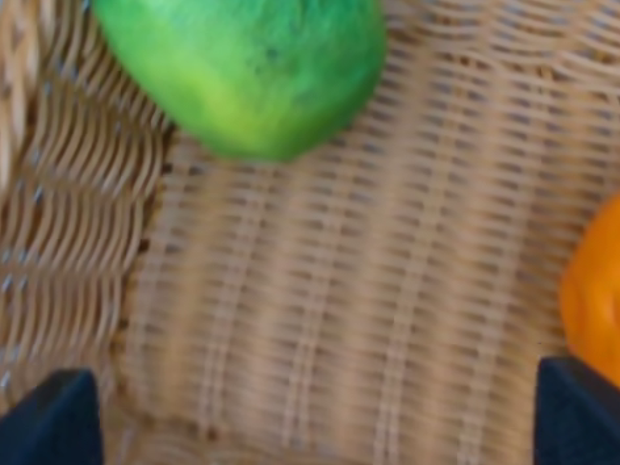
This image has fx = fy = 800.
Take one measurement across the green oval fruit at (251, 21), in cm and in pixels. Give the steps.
Physical size ≈ 6.5 cm
Edge pixels: (99, 21), (382, 21)
Size in pixels = 382 - 99 = 283 px
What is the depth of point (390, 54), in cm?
23.0
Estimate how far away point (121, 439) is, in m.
0.207
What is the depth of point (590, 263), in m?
0.191
